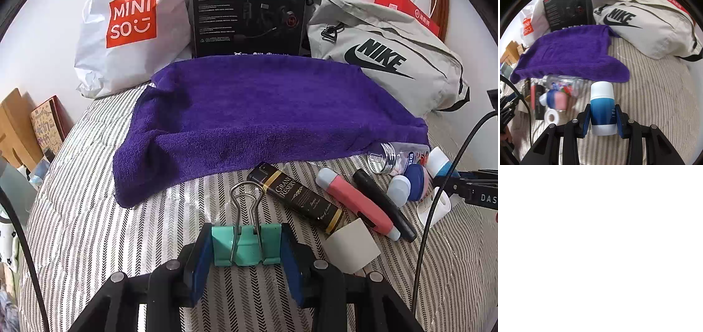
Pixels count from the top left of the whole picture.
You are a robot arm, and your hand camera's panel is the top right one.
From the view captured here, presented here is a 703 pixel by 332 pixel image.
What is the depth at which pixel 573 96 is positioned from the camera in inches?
5.01

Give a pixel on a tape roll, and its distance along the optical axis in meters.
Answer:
(552, 117), 0.095 meters

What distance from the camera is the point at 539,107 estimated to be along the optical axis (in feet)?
0.382

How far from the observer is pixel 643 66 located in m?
0.171

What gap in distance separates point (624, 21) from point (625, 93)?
0.192m

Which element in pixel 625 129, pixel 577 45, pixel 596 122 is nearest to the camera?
pixel 625 129

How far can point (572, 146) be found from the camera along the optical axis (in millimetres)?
45

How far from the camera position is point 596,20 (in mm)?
232

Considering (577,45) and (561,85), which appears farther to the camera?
(577,45)

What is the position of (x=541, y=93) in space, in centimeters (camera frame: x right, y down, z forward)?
(-13.5, 1.5, 13.3)

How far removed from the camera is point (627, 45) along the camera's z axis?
0.691ft

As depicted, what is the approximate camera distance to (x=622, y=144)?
0.326 ft

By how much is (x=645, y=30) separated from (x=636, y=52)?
0.074 m

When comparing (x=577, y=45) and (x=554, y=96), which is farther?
(x=577, y=45)

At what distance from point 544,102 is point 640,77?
0.201 metres

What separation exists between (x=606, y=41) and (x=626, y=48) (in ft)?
0.240

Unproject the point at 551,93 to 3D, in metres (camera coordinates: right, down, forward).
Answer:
(-0.085, 0.011, 0.110)

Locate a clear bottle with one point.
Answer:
[563,85]

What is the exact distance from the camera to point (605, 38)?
0.168m
